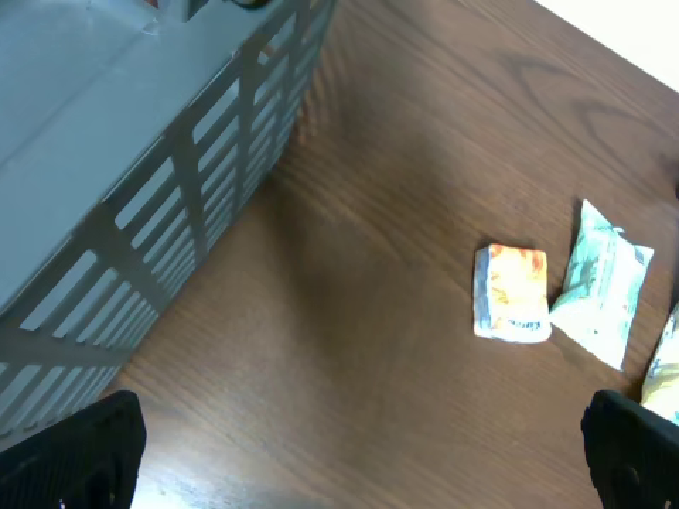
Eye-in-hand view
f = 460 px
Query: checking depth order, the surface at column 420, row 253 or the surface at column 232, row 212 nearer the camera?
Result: surface at column 232, row 212
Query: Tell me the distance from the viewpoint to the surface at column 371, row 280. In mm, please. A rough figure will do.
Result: 367
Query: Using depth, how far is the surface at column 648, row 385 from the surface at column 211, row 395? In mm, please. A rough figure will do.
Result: 352
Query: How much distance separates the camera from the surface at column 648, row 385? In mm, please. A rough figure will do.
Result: 371
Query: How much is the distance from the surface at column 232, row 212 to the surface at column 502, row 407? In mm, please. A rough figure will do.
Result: 254
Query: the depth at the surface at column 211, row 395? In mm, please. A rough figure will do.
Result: 324
